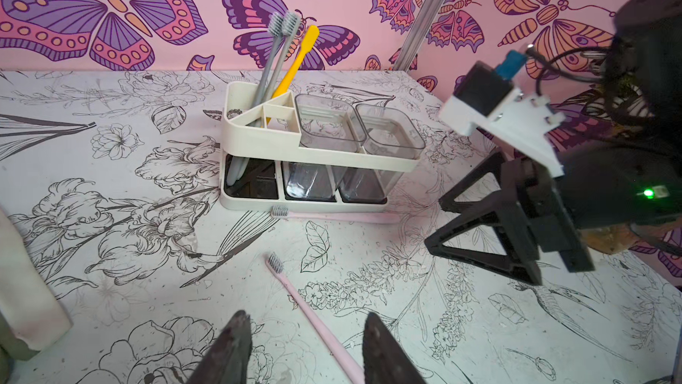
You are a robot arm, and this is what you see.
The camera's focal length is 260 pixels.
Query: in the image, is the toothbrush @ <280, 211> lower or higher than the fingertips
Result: higher
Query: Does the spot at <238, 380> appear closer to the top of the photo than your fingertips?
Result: no
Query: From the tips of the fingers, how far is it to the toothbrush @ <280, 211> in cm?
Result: approximately 22.3 cm
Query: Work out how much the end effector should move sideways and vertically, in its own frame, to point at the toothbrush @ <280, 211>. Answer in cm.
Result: 3.4 cm left; 8.5 cm down
